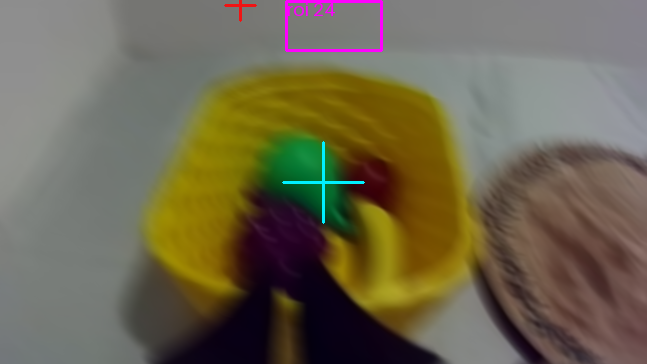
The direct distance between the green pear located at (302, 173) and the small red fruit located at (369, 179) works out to 2.3 in.
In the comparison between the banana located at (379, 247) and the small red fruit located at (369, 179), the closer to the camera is the banana.
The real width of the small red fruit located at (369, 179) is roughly 1.8 in.
